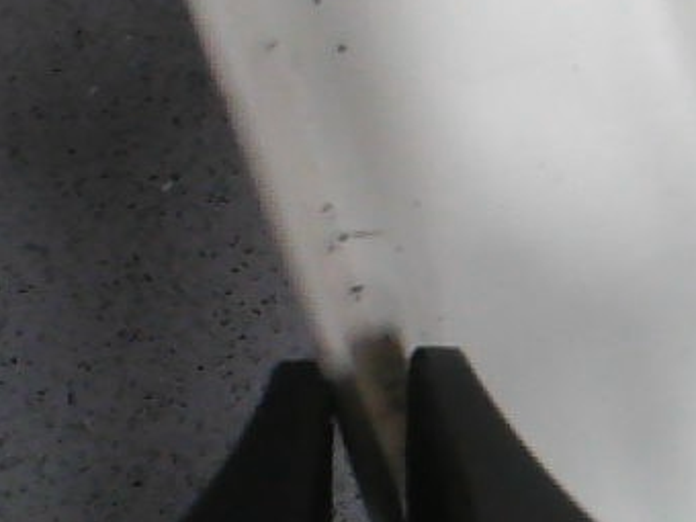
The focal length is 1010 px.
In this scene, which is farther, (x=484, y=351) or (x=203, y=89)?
(x=203, y=89)

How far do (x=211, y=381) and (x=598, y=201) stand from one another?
186mm

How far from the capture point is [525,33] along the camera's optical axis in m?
0.140

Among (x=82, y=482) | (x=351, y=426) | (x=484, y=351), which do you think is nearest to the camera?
(x=351, y=426)

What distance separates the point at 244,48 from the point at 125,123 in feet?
0.566

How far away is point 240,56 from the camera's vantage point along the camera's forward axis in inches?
6.42

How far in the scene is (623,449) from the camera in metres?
0.147

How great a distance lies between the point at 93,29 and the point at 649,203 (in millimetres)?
232

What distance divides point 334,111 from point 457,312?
34 mm

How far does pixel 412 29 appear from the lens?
0.139 m

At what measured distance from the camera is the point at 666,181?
0.481ft

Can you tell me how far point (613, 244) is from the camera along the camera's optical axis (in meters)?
0.146

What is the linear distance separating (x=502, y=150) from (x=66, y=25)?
0.228 m

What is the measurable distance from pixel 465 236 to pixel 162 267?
18.7cm

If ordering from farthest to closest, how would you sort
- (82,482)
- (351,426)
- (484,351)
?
1. (82,482)
2. (484,351)
3. (351,426)

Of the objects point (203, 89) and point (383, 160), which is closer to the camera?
point (383, 160)

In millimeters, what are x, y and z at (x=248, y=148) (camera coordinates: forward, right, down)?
(313, -31, -35)

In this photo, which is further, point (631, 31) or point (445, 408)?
point (631, 31)

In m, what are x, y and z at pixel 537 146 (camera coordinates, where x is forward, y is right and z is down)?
(0.142, 0.027, -0.016)

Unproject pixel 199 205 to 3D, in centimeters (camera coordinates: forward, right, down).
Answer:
(31.5, -4.6, -1.7)

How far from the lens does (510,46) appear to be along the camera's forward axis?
14.0cm

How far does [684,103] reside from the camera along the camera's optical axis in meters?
0.146

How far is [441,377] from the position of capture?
0.108m
